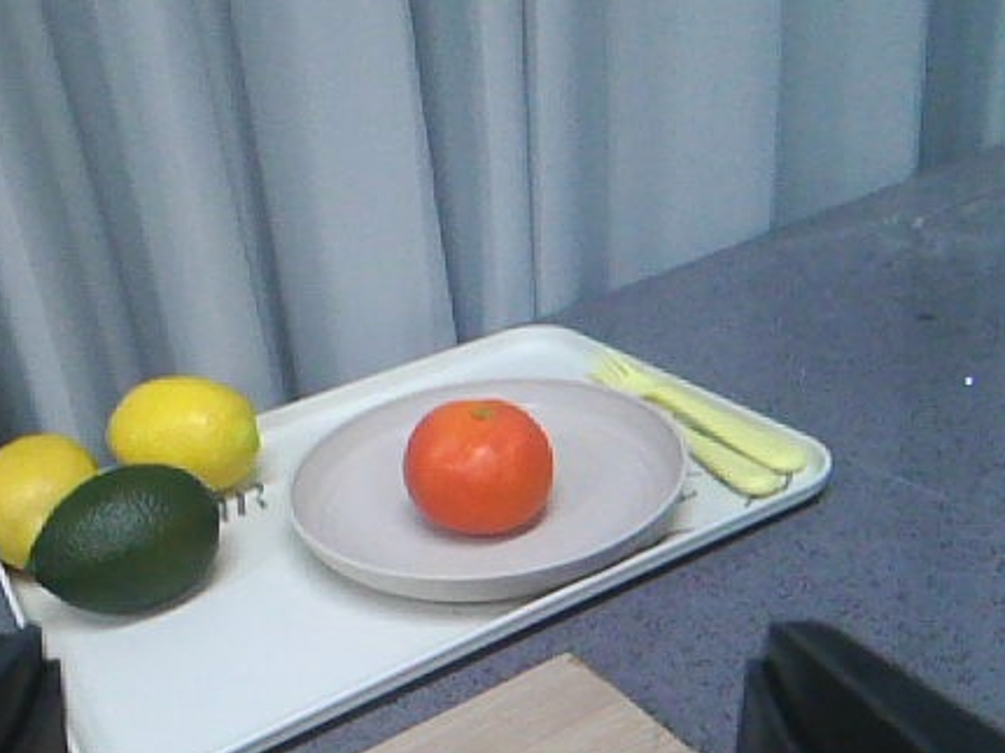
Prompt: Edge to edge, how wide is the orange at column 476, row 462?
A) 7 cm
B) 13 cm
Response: A

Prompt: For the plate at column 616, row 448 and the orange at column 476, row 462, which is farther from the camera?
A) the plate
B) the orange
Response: A

